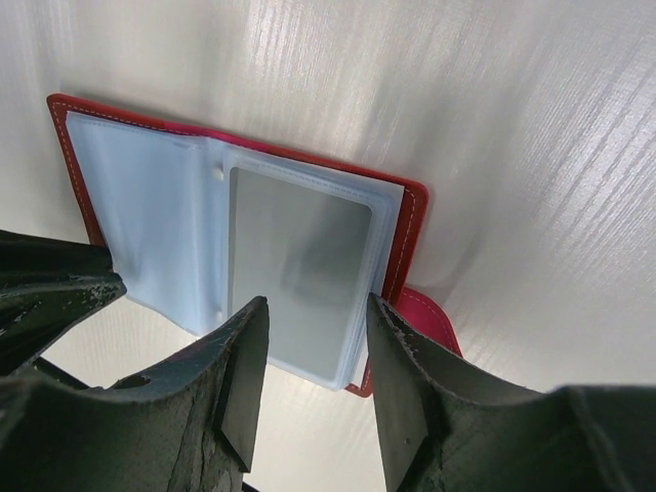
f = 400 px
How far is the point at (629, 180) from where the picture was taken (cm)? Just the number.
10.9
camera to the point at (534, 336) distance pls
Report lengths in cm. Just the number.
14.1
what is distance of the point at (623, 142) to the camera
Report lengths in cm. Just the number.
10.5
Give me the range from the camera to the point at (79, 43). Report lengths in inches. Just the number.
6.1
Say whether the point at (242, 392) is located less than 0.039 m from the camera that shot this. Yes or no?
No
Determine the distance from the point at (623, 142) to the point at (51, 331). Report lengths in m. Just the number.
0.227
